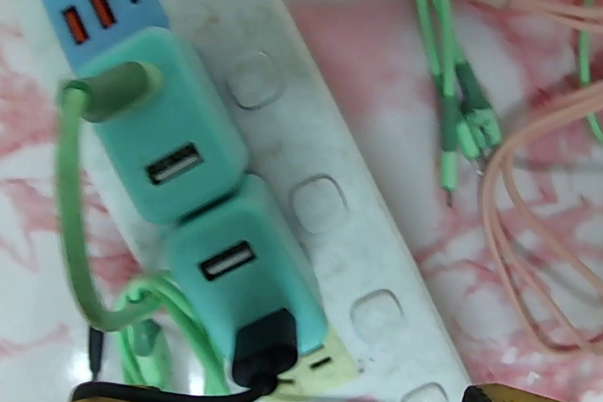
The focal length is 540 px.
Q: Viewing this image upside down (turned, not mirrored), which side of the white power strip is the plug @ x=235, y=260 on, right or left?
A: Right.
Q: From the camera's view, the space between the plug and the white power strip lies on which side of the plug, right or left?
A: Right.
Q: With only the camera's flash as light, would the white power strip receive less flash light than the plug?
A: Yes.
